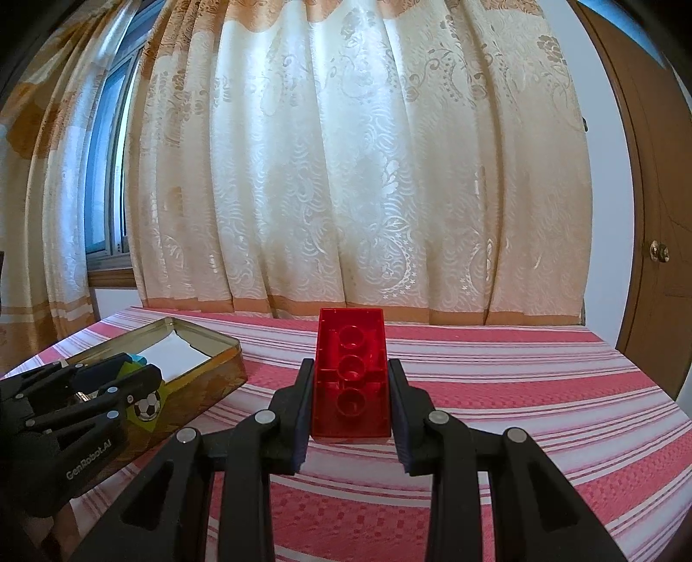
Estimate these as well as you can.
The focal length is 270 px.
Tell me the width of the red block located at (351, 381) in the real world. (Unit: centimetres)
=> ~3.0 centimetres
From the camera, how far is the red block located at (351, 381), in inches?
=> ~4.0 inches
